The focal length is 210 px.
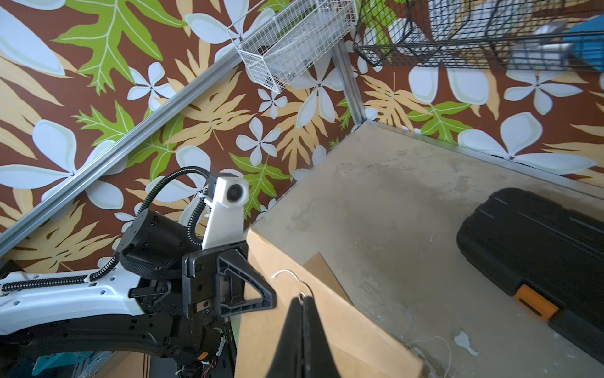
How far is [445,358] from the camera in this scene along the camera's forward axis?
1.097 ft

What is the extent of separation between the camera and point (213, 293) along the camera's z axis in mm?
238

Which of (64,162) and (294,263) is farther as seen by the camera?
(64,162)

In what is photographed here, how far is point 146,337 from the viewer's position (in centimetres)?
39.6

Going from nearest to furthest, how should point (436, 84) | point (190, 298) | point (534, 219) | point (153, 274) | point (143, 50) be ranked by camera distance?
point (190, 298) → point (153, 274) → point (534, 219) → point (143, 50) → point (436, 84)

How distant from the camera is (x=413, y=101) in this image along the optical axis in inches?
23.86

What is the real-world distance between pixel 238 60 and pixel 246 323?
1.816 ft

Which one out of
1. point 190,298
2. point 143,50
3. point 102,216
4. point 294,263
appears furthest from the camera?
point 102,216

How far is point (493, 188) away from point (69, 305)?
75.0cm

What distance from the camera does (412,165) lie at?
1.912ft

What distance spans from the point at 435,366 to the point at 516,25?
0.516 meters

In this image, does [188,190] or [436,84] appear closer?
[436,84]

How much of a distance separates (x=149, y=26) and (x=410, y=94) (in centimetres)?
65.8

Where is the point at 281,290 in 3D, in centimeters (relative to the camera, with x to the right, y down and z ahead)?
(-1.8, 8.6, 19.1)

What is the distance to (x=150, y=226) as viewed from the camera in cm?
25.9

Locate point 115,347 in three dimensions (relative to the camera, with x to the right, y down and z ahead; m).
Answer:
(-0.326, 0.261, 0.373)

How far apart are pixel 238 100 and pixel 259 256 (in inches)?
20.50

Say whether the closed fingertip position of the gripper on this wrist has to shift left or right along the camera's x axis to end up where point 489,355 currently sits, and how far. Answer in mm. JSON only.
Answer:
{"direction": "right", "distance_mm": 280}

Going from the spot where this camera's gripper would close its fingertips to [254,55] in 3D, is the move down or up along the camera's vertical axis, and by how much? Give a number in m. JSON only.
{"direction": "up", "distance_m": 0.321}

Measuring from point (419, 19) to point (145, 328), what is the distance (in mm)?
792

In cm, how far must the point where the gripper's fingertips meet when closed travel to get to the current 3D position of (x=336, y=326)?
7.1

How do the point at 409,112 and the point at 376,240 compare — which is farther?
the point at 409,112

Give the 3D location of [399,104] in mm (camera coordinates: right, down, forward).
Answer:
(307, -242, 658)

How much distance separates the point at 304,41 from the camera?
18.86 inches

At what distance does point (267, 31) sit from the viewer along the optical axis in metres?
0.557

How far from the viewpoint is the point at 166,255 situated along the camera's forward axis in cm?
27.1

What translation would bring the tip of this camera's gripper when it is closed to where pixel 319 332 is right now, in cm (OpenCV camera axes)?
(0.6, -0.5, -2.2)
